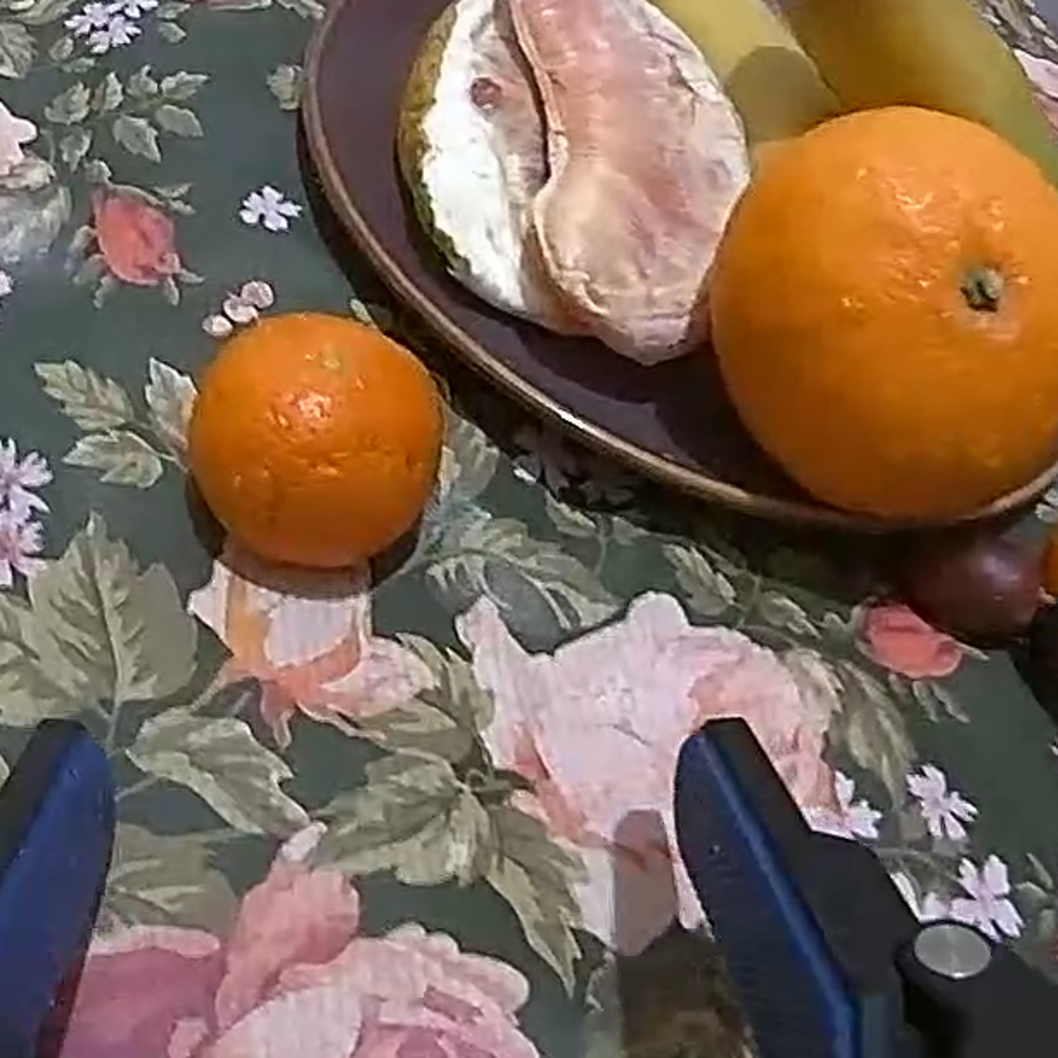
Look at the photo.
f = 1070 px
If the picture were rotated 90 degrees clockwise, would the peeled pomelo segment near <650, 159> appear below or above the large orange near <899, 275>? above
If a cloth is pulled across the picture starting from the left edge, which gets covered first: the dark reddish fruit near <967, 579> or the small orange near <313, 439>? the small orange
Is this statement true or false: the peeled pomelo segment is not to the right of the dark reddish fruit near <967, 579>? true
